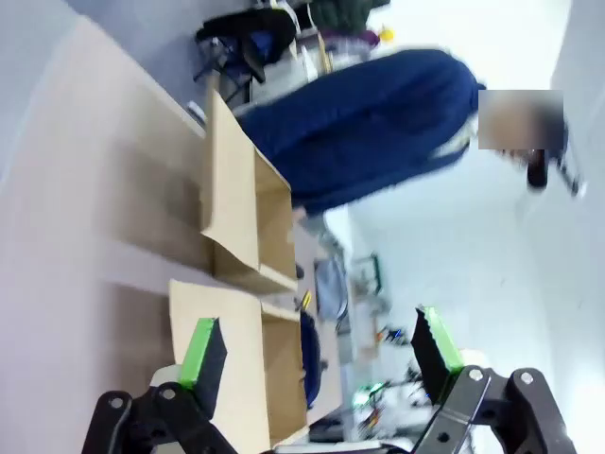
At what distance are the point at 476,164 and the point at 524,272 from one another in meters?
1.361

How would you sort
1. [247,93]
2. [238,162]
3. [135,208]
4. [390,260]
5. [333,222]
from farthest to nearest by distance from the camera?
[390,260], [247,93], [333,222], [238,162], [135,208]

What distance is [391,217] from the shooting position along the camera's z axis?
4096mm

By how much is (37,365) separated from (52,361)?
1.9cm

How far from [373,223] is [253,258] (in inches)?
152.10

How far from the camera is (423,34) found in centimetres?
241.4

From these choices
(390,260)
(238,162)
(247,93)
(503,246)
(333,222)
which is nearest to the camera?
(238,162)

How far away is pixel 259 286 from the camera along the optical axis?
0.619 m

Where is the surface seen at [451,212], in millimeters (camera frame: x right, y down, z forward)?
(1801, -238, 3875)

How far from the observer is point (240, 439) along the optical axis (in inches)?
14.53

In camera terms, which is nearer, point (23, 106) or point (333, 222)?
point (23, 106)

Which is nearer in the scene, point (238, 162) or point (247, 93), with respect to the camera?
point (238, 162)

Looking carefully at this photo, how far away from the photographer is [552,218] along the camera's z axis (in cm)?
279.9

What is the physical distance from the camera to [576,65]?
1.919 metres

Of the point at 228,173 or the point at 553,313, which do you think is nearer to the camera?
the point at 228,173

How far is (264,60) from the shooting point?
2.307 meters

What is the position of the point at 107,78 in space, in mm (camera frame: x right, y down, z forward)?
(-266, -208, 382)

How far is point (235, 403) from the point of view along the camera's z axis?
0.384 meters

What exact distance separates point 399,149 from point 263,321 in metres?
0.513

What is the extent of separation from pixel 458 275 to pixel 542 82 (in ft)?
7.561

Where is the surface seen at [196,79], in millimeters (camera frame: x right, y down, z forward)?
(-721, -1032, 2099)

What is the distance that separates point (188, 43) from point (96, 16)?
88.8 centimetres

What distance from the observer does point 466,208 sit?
3785 millimetres
